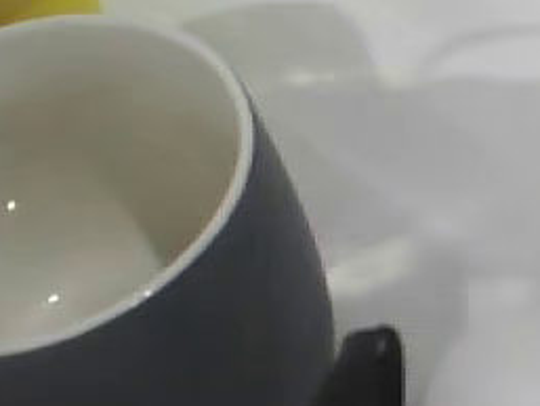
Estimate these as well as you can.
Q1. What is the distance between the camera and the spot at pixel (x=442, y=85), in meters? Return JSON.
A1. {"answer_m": 0.300}

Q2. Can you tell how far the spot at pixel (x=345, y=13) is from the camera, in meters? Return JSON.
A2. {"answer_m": 0.328}

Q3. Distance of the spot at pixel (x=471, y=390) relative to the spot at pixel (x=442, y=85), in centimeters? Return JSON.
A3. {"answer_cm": 20.9}

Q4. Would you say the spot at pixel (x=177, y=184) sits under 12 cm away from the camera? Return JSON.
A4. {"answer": false}

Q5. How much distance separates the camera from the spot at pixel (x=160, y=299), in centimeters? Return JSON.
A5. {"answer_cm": 16.7}

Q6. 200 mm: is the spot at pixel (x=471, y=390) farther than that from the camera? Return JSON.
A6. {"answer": false}

